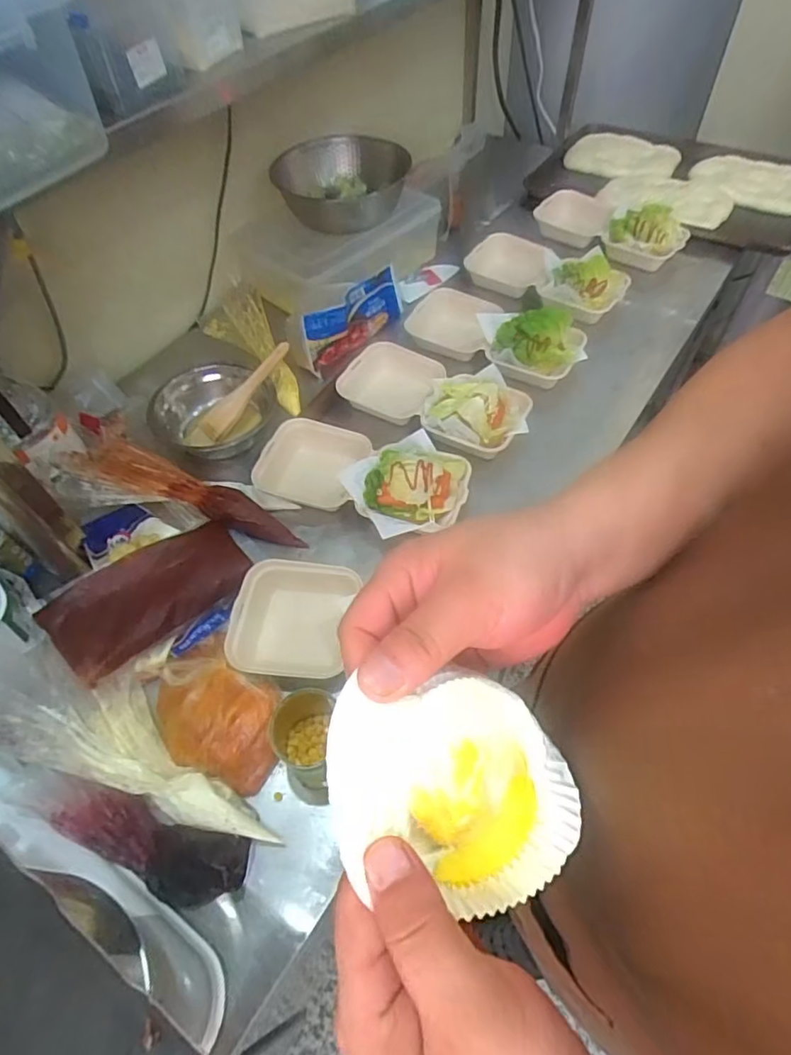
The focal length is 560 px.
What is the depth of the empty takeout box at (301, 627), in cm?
69.6
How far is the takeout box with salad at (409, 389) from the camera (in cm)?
92.8
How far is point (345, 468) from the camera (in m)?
0.791
